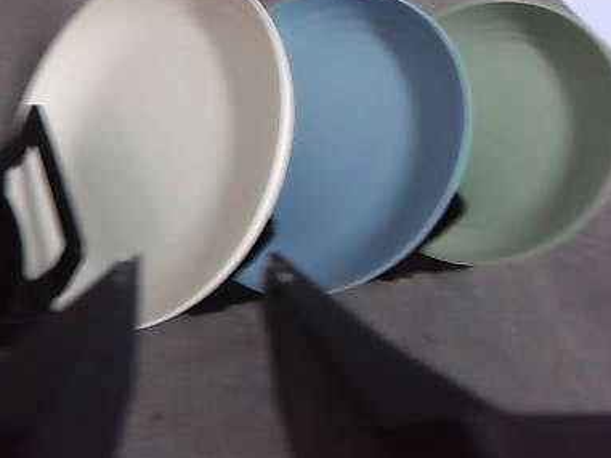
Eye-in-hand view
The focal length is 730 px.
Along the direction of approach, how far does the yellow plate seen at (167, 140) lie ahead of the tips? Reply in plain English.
Moving straight along its axis, the tool tip reaches the level of the yellow plate seen at (167, 140) after 26.8 centimeters.
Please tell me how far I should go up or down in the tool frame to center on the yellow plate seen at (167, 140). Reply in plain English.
The up/down move of the end effector in its own frame that lines it up with the yellow plate seen at (167, 140) is 7.6 centimeters down.
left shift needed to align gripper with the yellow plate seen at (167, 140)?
Yep
